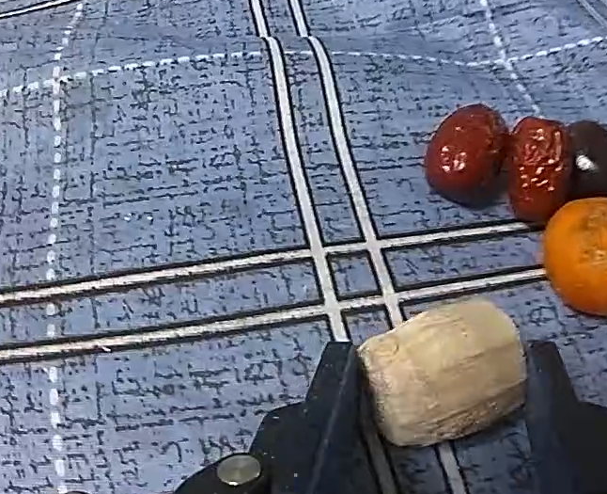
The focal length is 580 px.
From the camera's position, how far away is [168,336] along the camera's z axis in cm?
13.6

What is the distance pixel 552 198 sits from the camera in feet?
0.468

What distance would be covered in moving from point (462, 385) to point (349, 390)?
0.077 feet

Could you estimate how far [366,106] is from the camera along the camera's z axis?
0.567ft

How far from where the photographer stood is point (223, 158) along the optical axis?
164 millimetres

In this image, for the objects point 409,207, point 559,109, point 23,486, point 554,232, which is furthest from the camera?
point 559,109

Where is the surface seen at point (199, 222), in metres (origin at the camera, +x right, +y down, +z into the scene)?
(-0.028, -0.006, 0.152)

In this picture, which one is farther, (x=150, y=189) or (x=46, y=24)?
(x=46, y=24)

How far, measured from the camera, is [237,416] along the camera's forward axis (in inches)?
4.93

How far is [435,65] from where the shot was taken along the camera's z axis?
185mm

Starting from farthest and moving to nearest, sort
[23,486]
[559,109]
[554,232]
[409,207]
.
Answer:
[559,109], [409,207], [554,232], [23,486]

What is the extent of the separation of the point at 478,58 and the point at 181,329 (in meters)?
0.139

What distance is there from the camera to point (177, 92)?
6.69 inches

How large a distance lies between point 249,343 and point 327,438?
4.8 centimetres

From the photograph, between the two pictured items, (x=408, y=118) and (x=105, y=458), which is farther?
(x=408, y=118)

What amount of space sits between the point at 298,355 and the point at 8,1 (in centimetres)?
19.0

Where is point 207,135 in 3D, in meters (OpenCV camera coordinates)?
(-0.029, -0.032, 0.167)

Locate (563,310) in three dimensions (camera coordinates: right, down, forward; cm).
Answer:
(6.8, 1.8, 14.1)

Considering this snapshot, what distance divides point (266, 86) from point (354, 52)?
0.034 meters

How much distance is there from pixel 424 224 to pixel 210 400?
0.241 feet

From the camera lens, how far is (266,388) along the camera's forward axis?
13.0cm

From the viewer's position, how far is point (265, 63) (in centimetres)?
17.5

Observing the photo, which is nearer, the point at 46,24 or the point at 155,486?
the point at 155,486
